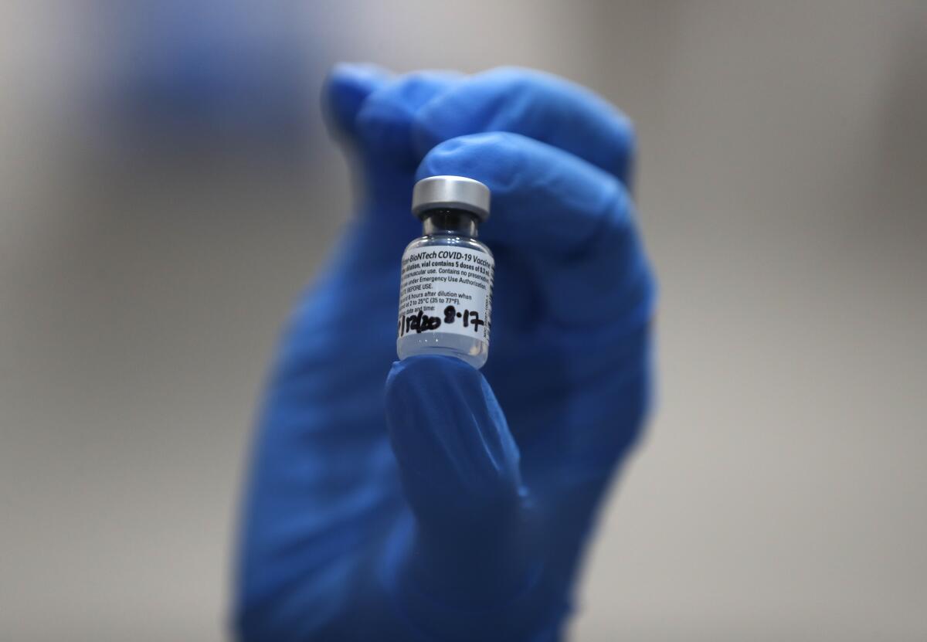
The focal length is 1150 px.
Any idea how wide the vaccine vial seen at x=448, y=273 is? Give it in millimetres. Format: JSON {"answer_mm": 17}
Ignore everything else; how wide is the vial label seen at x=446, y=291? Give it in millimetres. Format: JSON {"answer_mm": 17}
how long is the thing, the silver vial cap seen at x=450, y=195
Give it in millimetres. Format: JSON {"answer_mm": 14}
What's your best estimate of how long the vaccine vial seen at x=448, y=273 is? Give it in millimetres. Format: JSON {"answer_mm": 32}
